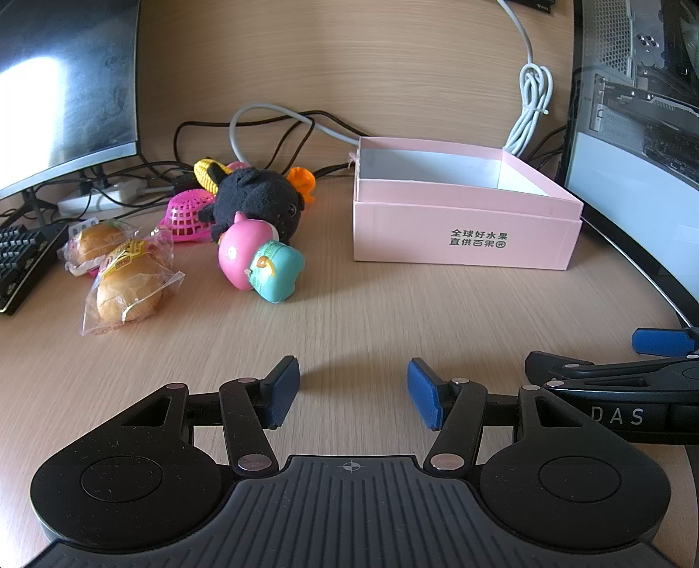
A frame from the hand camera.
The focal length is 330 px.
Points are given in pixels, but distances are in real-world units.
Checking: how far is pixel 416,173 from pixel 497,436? ~13.5in.
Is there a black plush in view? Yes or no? Yes.
